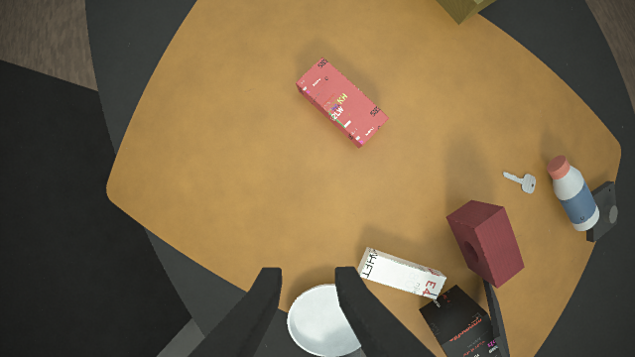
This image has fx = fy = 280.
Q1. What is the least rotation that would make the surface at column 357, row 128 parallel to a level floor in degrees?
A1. approx. 0°

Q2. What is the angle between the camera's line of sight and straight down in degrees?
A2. approx. 3°

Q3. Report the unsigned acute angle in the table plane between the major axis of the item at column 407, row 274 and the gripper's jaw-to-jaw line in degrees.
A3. approx. 21°

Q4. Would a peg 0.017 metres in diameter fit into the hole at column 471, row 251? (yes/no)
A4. yes

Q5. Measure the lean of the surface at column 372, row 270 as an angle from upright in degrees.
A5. approx. 90°

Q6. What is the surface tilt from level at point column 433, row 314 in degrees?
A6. approx. 90°

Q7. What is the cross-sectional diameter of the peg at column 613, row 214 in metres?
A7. approx. 0.026 metres

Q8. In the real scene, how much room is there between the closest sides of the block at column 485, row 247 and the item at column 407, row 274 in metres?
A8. approx. 0.033 metres

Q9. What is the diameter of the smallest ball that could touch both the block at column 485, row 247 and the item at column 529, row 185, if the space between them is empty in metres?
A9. approx. 0.053 metres

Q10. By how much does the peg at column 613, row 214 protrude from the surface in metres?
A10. approx. 0.014 metres

